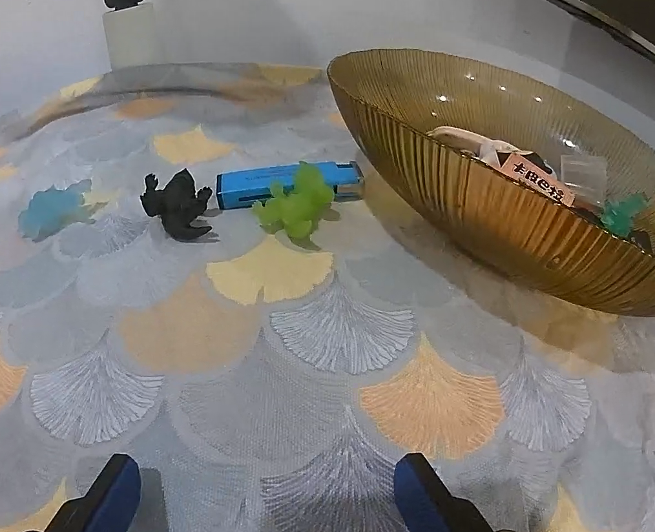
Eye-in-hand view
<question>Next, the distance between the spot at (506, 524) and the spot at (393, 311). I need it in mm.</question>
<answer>91</answer>
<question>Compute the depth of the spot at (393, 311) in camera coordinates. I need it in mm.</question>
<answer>157</answer>
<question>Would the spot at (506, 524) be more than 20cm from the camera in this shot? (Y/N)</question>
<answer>N</answer>
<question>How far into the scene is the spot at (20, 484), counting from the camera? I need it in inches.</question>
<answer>3</answer>
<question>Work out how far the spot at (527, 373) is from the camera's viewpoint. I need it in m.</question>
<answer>0.14</answer>
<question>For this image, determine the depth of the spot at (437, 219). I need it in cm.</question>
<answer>17</answer>
